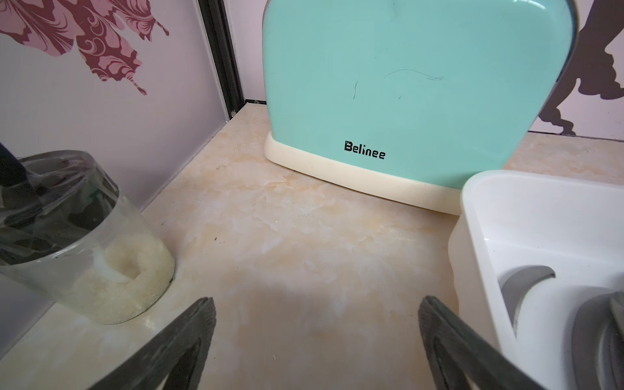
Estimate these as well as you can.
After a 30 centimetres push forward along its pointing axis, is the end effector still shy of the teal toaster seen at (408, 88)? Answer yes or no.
no
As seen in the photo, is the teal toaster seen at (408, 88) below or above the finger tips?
The teal toaster seen at (408, 88) appears above the finger tips in the photo.
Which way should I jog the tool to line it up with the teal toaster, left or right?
Should be right.
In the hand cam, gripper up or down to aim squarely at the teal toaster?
Head up to aim at the teal toaster.
